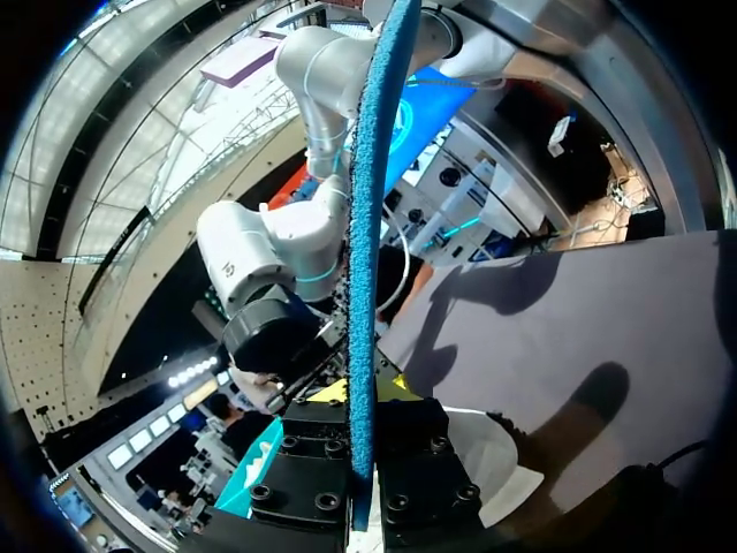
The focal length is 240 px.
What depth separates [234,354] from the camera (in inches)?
6.41

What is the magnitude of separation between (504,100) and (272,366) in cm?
196.6

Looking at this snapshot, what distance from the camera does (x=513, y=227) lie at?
179.5 cm

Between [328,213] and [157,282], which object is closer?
[328,213]

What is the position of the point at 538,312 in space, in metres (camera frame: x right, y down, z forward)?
(0.247, 0.044, 0.285)

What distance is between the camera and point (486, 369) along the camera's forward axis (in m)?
0.310

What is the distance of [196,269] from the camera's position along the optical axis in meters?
5.217

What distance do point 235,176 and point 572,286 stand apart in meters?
6.435

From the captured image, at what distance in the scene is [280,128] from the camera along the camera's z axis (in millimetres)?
4978

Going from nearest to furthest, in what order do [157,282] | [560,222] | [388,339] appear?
1. [388,339]
2. [560,222]
3. [157,282]

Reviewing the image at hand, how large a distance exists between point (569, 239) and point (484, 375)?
1.715m

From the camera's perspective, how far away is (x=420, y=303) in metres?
0.853

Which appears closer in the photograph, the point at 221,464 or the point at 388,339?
the point at 388,339

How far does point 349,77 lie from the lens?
22.2 centimetres

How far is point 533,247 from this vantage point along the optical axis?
167.5cm

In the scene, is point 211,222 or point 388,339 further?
point 388,339

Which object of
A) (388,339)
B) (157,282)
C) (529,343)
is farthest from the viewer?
(157,282)

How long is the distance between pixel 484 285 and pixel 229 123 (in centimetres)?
626.6

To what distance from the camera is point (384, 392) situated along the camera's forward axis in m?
0.092

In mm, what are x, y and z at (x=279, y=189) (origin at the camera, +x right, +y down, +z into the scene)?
(-2363, -2522, 5997)

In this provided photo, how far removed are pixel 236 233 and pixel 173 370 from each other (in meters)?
6.783

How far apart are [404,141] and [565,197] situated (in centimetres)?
128.9

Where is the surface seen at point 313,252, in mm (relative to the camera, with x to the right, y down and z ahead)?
(-74, -42, 339)
